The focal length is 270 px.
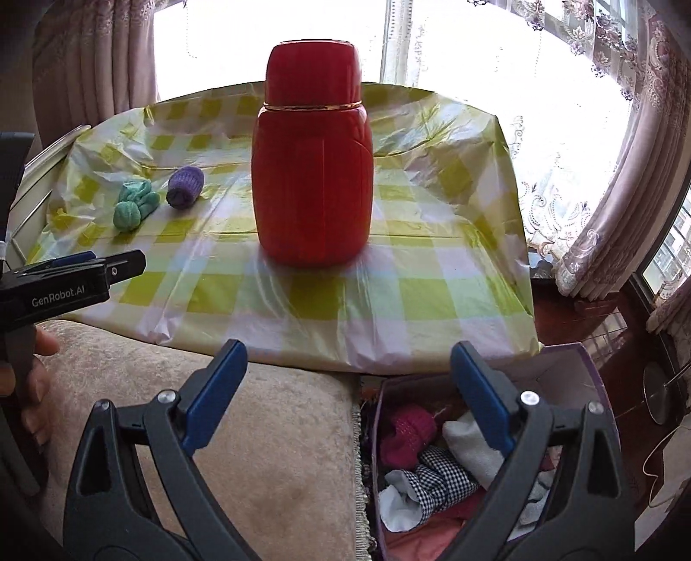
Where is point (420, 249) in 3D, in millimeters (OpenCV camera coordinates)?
(89, -23, 324)

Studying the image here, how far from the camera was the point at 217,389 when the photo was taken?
7.7 centimetres

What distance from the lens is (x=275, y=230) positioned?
0.852ft

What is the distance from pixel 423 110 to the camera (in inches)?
20.16

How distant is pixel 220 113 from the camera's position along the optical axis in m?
0.542

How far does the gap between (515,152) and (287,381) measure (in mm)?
936

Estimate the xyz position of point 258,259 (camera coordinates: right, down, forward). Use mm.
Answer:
(-106, -11, 298)

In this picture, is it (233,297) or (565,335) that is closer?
(233,297)

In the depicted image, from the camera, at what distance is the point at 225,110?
543 mm

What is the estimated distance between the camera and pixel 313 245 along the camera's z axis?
10.29 inches

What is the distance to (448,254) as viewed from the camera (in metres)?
0.320

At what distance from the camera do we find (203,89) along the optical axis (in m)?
0.570

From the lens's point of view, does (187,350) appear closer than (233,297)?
Yes

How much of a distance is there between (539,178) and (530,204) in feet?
0.387

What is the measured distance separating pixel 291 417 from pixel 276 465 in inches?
1.50

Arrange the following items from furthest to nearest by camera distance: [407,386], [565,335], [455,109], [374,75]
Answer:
[565,335] → [374,75] → [455,109] → [407,386]

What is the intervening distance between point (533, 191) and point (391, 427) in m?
1.012

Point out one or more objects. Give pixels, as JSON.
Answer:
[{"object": "purple box", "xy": [579, 367]}]
